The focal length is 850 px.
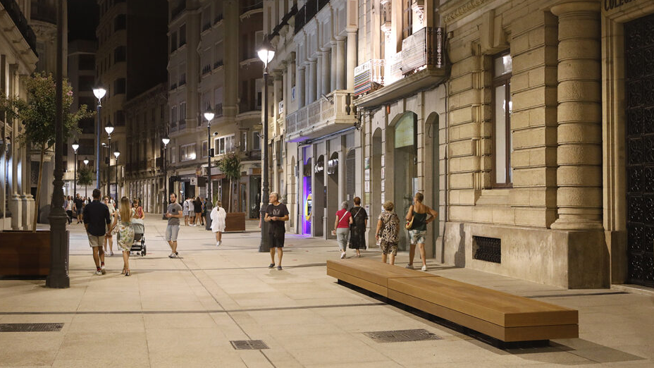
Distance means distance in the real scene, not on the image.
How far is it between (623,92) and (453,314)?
22.6ft

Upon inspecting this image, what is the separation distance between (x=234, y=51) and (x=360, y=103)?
1339 inches

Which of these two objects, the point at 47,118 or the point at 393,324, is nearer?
the point at 393,324

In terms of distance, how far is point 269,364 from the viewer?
28.2 feet

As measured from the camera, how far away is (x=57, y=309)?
12451 millimetres

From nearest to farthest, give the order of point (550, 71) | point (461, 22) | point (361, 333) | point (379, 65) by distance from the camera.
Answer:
point (361, 333) < point (550, 71) < point (461, 22) < point (379, 65)

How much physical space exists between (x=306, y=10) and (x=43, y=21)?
17.8 m

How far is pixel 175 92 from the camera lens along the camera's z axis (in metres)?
74.0

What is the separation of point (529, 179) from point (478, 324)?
25.2 feet

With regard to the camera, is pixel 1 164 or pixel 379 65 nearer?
pixel 379 65

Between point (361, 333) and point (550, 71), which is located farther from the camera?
point (550, 71)

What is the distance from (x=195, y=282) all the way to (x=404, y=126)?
10.8 m

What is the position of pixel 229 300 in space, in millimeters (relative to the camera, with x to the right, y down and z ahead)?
(-1588, 1897, 13867)

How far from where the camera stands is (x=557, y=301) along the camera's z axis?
13179 mm

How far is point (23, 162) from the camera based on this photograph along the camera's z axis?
3856 cm

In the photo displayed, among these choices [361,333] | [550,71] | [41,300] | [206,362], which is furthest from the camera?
[550,71]

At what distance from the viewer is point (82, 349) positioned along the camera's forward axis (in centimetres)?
927

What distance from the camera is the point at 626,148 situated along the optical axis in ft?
49.4

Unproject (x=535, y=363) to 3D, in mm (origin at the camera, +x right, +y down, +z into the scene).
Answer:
(2082, 1792, 8525)

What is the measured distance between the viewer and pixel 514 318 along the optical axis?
29.5 ft

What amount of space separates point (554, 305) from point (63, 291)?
8975 millimetres

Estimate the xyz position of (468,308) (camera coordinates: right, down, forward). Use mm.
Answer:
(1628, 1433, 9816)

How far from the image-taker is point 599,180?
15.6 metres
